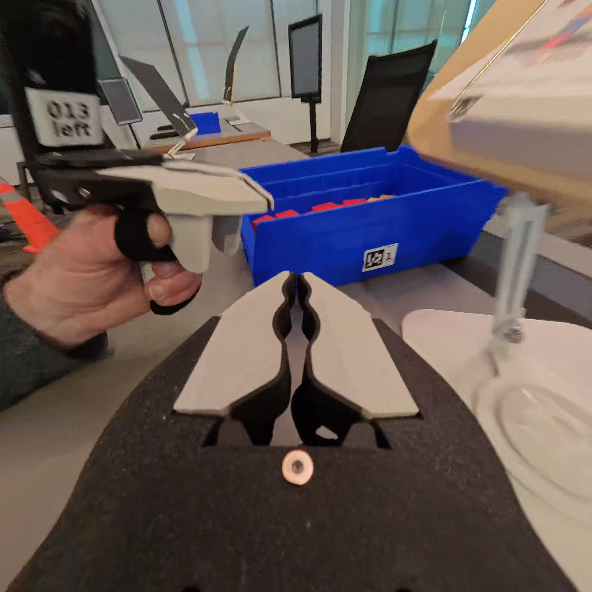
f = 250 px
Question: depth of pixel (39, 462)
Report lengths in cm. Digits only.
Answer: 17.7

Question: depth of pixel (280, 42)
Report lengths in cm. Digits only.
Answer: 384.5

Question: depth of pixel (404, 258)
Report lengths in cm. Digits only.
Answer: 29.9

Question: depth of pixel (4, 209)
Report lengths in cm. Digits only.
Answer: 306.8

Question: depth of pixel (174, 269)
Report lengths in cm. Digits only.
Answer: 18.6

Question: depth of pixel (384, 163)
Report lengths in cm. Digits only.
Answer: 42.2

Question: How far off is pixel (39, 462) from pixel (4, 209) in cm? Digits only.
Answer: 463.1

